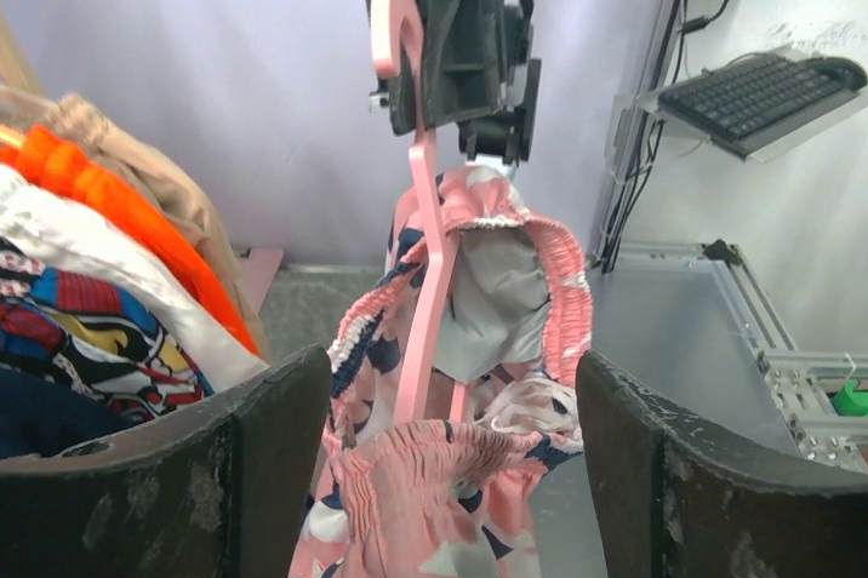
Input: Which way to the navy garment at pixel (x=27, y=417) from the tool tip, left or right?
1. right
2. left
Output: 2.
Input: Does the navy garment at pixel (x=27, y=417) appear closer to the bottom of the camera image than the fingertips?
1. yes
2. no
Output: 1.
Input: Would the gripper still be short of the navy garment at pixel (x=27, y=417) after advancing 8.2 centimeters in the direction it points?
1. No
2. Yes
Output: 1.
